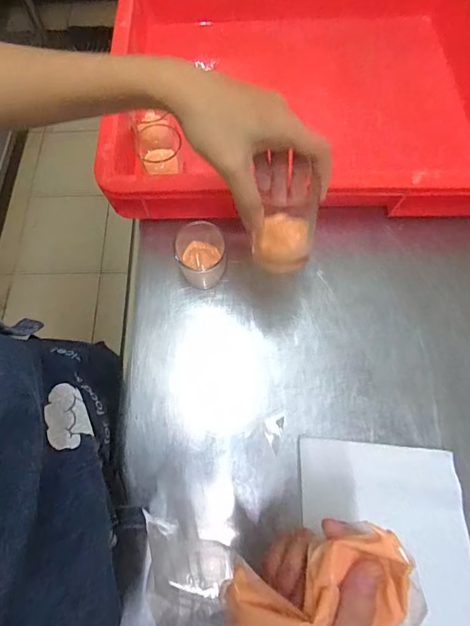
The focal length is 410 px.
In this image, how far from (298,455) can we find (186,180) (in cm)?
26.8

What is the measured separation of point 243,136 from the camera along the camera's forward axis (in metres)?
0.231

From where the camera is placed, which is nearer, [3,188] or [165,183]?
[165,183]

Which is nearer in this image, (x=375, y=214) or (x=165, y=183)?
(x=165, y=183)

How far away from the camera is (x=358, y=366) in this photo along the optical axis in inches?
16.49

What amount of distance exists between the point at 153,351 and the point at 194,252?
4.19 inches

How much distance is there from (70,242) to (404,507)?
124.4 centimetres

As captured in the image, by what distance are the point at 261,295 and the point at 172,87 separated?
24.8 cm

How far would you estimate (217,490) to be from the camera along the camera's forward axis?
38.7 centimetres

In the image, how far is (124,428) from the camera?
0.399m

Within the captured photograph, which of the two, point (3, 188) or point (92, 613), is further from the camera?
point (3, 188)

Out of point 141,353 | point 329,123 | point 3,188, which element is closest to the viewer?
point 141,353

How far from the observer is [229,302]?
0.427m

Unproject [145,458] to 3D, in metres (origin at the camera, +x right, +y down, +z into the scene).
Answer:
(-0.083, 0.124, 0.393)

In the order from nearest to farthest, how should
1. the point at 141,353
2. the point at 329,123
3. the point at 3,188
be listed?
the point at 141,353
the point at 329,123
the point at 3,188

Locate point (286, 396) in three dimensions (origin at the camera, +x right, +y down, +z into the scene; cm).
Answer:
(4.5, 7.1, 41.1)

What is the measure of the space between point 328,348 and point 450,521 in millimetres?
154

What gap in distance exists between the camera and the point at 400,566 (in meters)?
0.242

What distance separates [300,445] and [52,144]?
55.97 inches

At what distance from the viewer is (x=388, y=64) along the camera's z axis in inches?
20.12

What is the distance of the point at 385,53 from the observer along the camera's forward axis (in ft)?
1.688

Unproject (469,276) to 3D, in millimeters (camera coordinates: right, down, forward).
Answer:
(236, -44, 444)

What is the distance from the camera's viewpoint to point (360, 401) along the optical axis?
41.1cm
